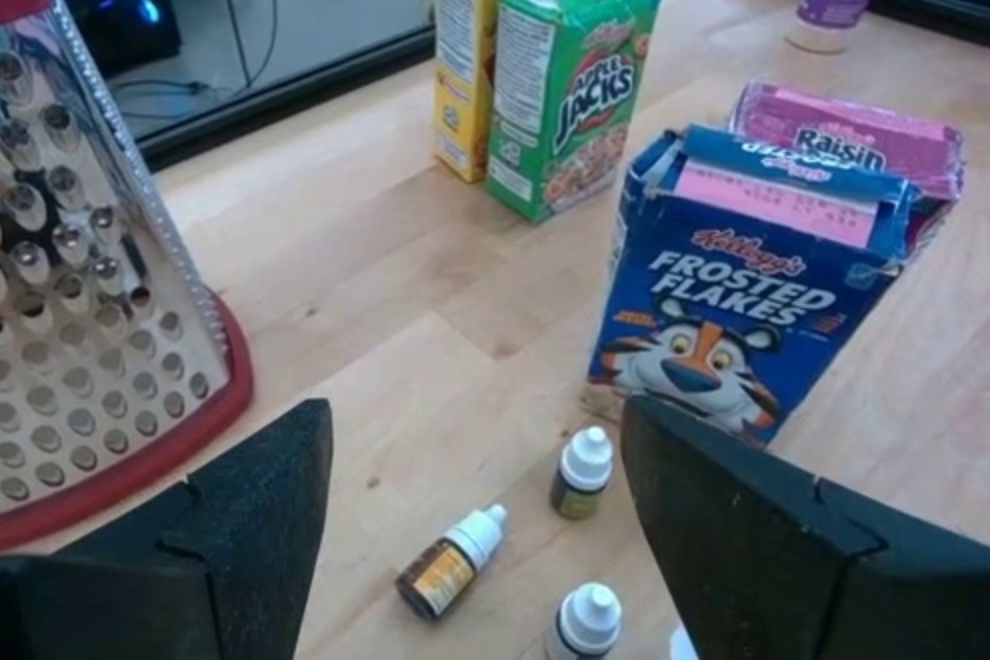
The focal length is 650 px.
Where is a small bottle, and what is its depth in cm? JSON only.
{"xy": [437, 579], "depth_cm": 21.9}
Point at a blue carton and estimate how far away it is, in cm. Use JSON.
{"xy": [761, 227], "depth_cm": 18.7}
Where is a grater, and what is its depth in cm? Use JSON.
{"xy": [11, 353], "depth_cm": 21.1}
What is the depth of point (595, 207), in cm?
38.4
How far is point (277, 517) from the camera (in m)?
0.08
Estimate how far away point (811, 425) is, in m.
0.28
